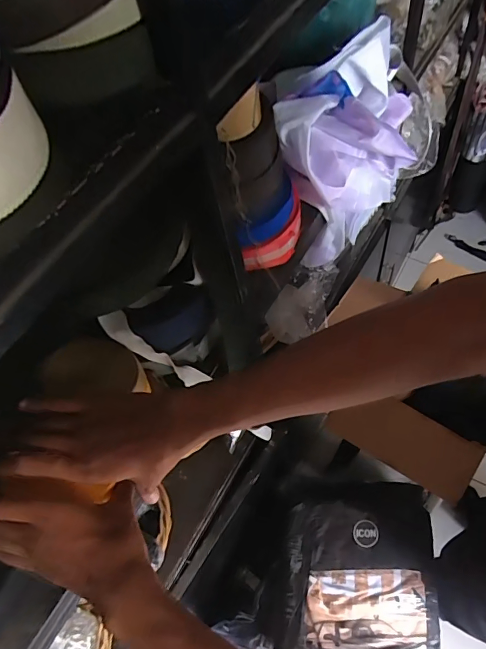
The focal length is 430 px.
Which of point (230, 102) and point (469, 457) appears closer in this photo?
point (230, 102)

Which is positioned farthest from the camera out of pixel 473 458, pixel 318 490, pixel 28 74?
pixel 318 490

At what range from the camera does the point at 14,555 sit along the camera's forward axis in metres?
0.36

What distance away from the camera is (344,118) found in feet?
2.07

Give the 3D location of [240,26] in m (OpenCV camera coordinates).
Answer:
(0.007, -0.215, 0.380)

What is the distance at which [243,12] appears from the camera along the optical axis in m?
0.38

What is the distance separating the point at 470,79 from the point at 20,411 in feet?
4.76

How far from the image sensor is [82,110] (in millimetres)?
339

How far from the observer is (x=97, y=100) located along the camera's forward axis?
33.9cm

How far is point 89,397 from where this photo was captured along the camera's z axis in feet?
1.33

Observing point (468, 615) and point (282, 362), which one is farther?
point (468, 615)

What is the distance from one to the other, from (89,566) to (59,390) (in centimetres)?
16.0

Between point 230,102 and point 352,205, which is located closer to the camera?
point 230,102

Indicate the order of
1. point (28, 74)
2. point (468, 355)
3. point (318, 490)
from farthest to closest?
point (318, 490) → point (28, 74) → point (468, 355)

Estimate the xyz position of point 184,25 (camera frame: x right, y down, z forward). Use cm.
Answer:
(-3.1, -19.5, 35.3)

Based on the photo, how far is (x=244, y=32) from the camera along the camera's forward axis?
0.39 metres

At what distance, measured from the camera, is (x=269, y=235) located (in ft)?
1.85

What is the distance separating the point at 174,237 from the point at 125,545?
265 mm

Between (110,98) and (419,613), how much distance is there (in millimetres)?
842

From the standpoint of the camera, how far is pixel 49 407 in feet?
1.34

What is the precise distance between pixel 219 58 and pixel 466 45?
1187 millimetres

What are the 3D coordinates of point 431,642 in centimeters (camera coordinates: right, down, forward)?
(34.0, 58.4, 62.8)

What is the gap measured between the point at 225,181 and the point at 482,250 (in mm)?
1625
